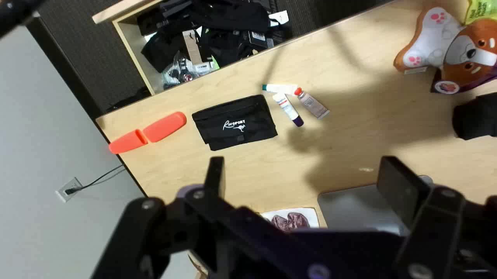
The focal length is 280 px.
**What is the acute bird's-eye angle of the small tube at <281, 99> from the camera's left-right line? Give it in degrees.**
about 46 deg

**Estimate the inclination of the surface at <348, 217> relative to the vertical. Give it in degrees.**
about 87 deg

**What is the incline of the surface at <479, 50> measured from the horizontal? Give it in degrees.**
about 29 deg

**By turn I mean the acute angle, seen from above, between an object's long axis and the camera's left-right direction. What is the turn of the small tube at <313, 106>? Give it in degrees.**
about 45 deg

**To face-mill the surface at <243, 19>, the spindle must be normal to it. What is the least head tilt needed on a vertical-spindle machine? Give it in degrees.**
about 27 deg

